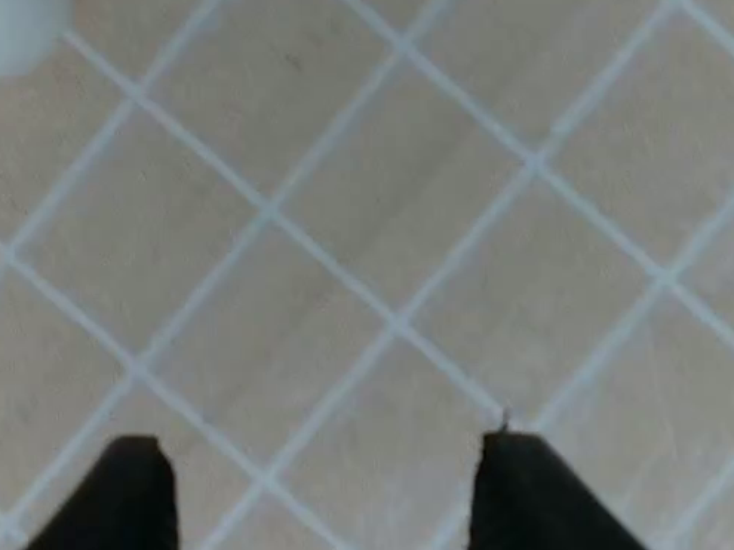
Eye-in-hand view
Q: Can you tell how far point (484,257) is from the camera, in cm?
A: 30.9 centimetres
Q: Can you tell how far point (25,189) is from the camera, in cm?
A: 30.3 centimetres
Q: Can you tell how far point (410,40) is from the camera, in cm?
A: 30.0 centimetres
